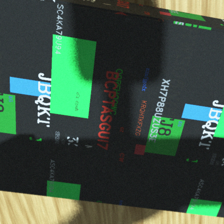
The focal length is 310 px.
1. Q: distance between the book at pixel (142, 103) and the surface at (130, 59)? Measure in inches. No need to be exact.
1 inch
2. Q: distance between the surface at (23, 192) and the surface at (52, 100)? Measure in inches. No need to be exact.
3 inches
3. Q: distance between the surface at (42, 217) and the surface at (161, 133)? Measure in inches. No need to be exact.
5 inches
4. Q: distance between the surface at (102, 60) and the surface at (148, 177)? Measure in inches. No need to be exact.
3 inches
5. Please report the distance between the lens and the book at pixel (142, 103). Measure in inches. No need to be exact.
6 inches
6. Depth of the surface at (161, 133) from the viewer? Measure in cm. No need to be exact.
17 centimetres
